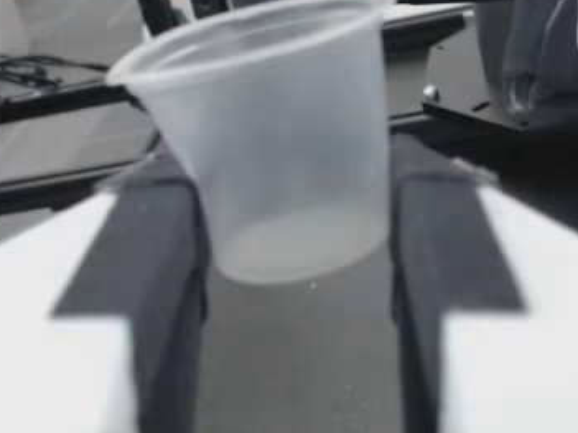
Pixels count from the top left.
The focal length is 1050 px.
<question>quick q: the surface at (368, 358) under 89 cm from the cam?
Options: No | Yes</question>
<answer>Yes</answer>
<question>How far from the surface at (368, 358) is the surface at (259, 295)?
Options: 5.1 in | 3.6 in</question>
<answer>3.6 in</answer>
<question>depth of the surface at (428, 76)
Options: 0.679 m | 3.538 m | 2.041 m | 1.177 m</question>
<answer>0.679 m</answer>
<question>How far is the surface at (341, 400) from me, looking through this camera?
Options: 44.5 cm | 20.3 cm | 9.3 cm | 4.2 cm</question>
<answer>44.5 cm</answer>
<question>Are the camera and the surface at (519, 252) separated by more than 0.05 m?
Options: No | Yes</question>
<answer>Yes</answer>
